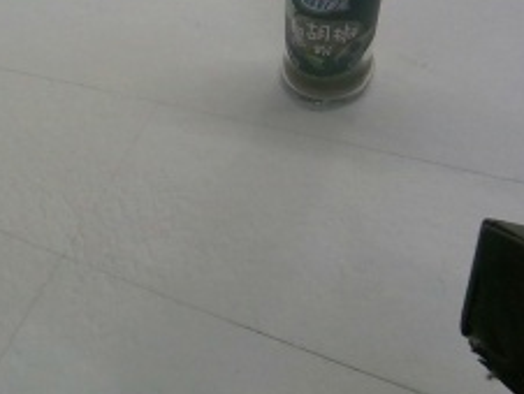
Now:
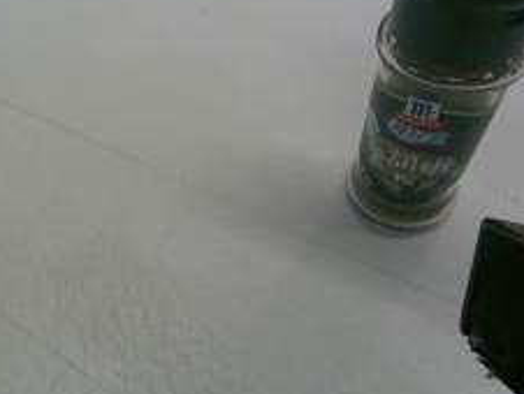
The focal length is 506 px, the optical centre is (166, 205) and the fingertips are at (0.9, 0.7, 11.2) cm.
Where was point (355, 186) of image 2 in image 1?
[288, 72]
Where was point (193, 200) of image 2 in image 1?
[152, 111]
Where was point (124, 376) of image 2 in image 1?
[110, 256]
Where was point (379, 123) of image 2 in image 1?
[294, 3]
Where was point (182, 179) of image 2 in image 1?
[139, 96]
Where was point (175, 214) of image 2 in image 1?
[137, 124]
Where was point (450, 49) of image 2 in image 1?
out of view
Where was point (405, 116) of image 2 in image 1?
out of view
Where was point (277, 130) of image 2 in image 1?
[217, 44]
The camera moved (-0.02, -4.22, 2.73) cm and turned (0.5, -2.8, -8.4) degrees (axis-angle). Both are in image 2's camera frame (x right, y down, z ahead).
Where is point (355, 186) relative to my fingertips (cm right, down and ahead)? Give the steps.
Same point in image 1: (288, 72)
Lens distortion: small
Corrected for the turn = (288, 72) rotated by (-0.5, 2.8, 8.4) degrees = (332, 96)
Shift in y = 96 - 186 = -90 px
Pixels from centre = 96 - 205 = -109 px
Depth = (focal length * move down - pixels from centre * move ahead) / shift = (506 * (-4.22) - (-109) * 2.73) / (-90) = (-2135.32 - (-297.57)) / (-90) = -1837.75 / (-90) = 20.4 cm
Right of the camera = (x - centre x) * depth / focal length = (355 - 166) * 20.4 / 506 = 7.6 cm
Down from the camera = (y - centre y) * depth / focal length = (186 - 205) * 20.4 / 506 = -0.8 cm
Offset = (right, down, depth) - fingertips = (7.6, -0.8, 20.4) - (0.9, 0.7, 11.2) = (6.7, -1.5, 9.2) cm
Between the fingers? no
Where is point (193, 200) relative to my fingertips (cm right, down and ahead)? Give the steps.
Same point in image 1: (152, 111)
Lens distortion: small
Corrected for the turn = (152, 111) rotated by (-0.5, 2.8, 8.4) degrees = (190, 116)
Shift in y = 116 - 200 = -84 px
Pixels from centre = 116 - 205 = -89 px
Depth = (focal length * move down - pixels from centre * move ahead) / shift = (506 * (-4.22) - (-89) * 2.73) / (-84) = (-2135.32 - (-242.97)) / (-84) = -1892.35 / (-84) = 22.5 cm
Right of the camera = (x - centre x) * depth / focal length = (193 - 166) * 22.5 / 506 = 1.2 cm
Down from the camera = (y - centre y) * depth / focal length = (200 - 205) * 22.5 / 506 = -0.2 cm
Offset = (right, down, depth) - fingertips = (1.2, -0.2, 22.5) - (0.9, 0.7, 11.2) = (0.3, -0.9, 11.3) cm
Between the fingers? no
